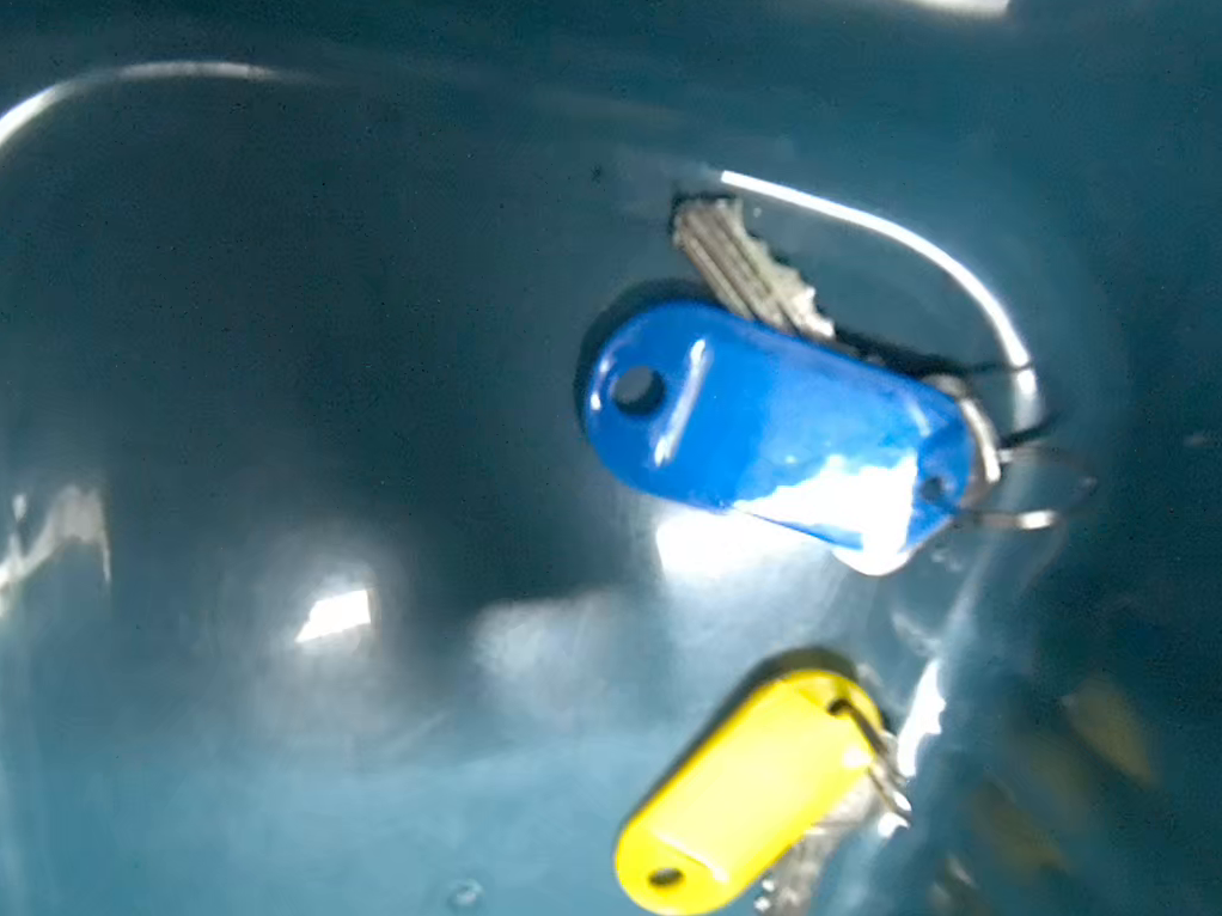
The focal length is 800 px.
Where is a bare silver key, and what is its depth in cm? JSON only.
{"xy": [734, 260], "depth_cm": 8.6}
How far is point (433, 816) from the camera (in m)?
0.12
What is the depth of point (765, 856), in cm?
13.1
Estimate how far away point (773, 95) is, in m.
0.08
